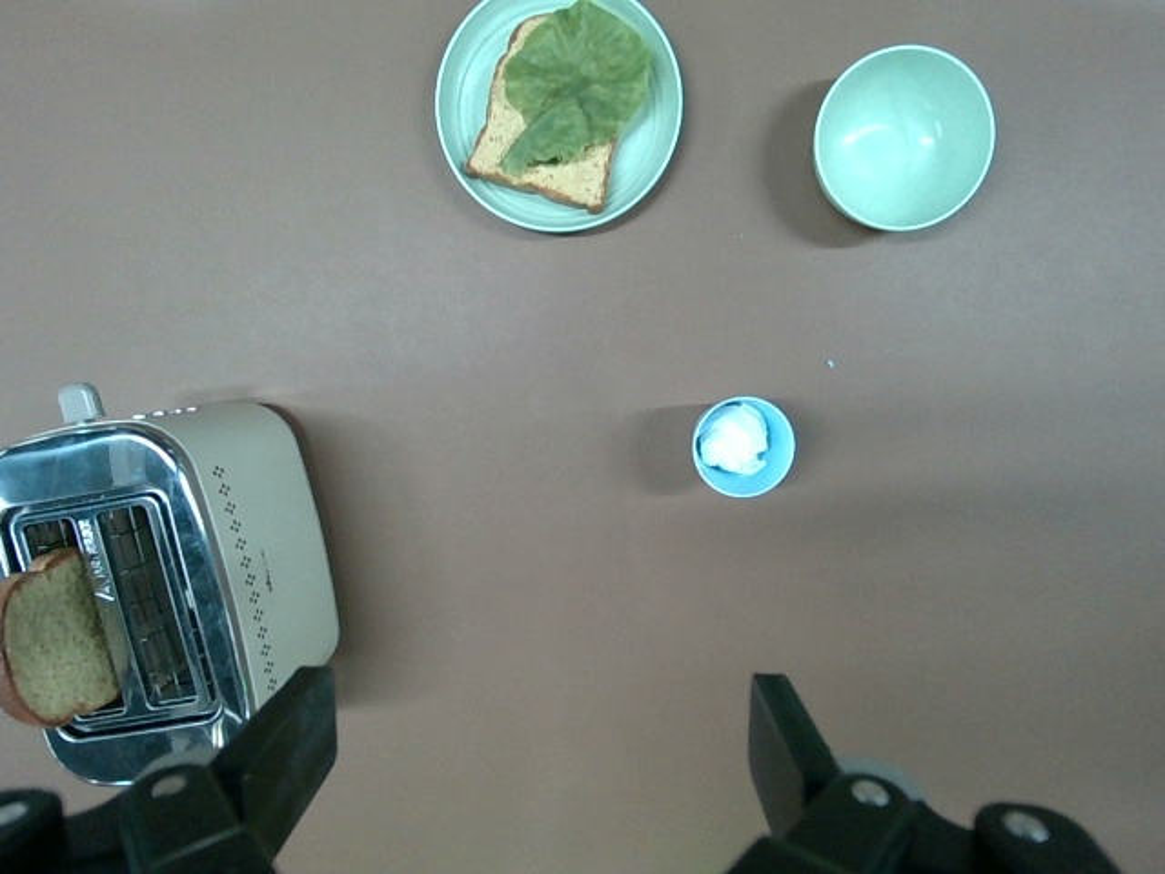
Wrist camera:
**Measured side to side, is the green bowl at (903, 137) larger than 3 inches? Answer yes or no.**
yes

